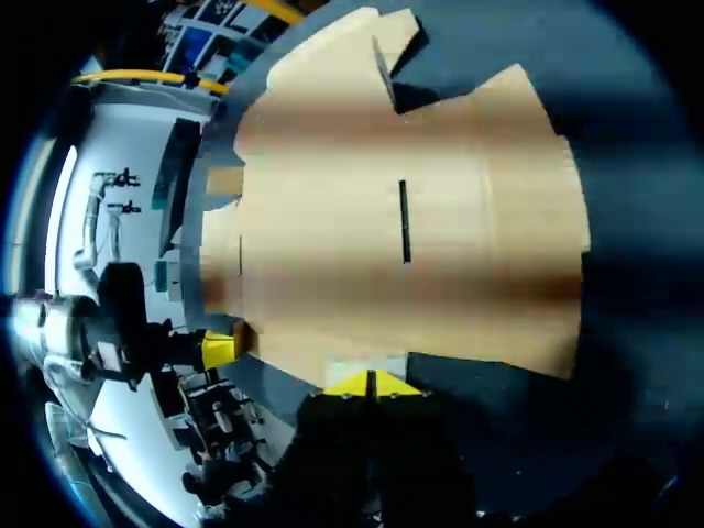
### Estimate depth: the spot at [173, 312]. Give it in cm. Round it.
roughly 203 centimetres

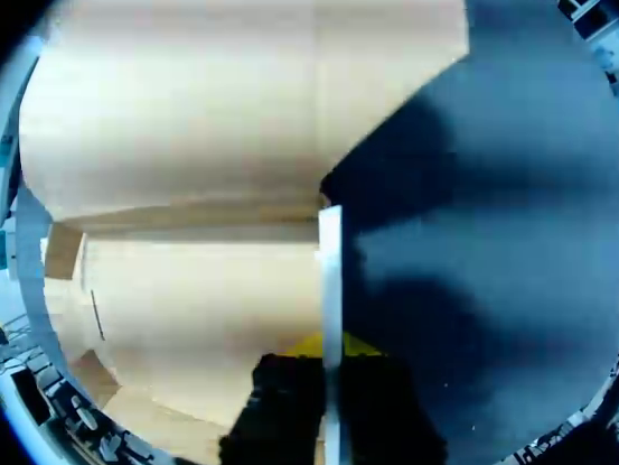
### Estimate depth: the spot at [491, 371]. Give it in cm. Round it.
roughly 10 centimetres

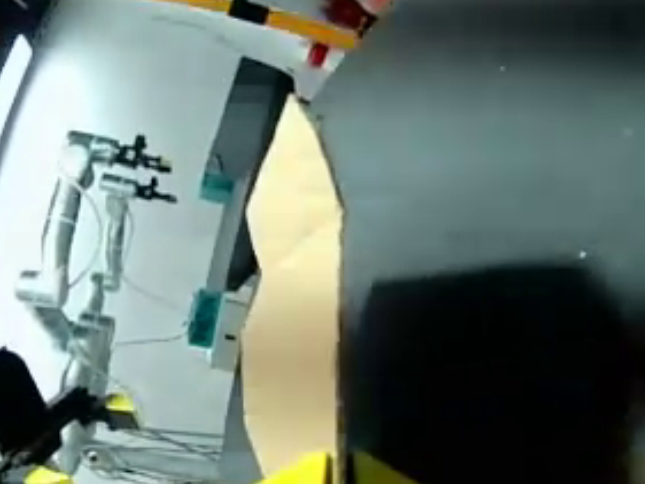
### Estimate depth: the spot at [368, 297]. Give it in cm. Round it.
roughly 32 centimetres

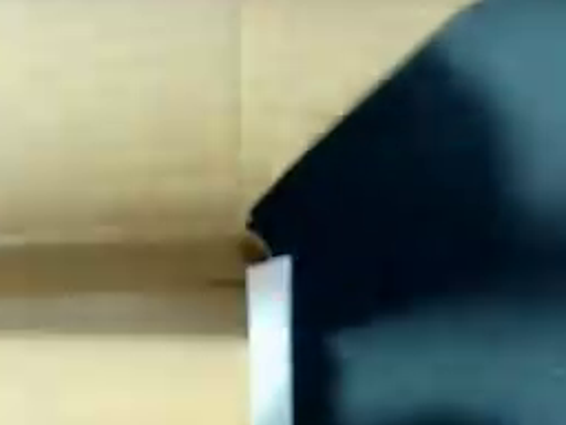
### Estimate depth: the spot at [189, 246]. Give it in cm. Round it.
roughly 12 centimetres

